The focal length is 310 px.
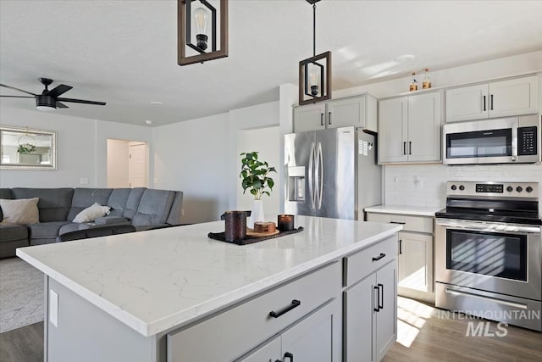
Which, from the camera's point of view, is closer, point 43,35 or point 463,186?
point 43,35

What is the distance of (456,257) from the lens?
111 inches

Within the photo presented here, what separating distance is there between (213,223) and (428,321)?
2055mm

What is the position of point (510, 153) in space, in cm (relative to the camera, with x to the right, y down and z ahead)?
(214, -24, 279)

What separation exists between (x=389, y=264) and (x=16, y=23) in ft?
11.0

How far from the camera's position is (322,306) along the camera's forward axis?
130cm

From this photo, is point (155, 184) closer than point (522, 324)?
No

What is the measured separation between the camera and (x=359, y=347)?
158 centimetres

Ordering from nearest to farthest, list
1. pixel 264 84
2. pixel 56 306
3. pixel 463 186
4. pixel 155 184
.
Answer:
pixel 56 306 < pixel 463 186 < pixel 264 84 < pixel 155 184

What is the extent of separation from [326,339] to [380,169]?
2834mm

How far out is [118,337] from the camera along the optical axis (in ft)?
2.72

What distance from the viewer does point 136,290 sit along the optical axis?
0.85 meters

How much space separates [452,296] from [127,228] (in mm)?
2851

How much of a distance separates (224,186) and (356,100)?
3332 mm

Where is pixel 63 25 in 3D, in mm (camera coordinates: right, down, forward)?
(-1696, -1264, 2539)

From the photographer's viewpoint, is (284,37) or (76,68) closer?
(284,37)

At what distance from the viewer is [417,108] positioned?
330 cm

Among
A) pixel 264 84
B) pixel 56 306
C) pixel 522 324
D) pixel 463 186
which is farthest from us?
pixel 264 84

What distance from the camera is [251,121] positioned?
208 inches

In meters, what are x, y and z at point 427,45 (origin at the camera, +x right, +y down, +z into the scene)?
(1.42, -1.23, 2.84)

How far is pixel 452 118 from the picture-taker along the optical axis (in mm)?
3082

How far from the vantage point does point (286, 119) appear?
3.97 meters

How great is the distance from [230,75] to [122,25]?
55.5 inches
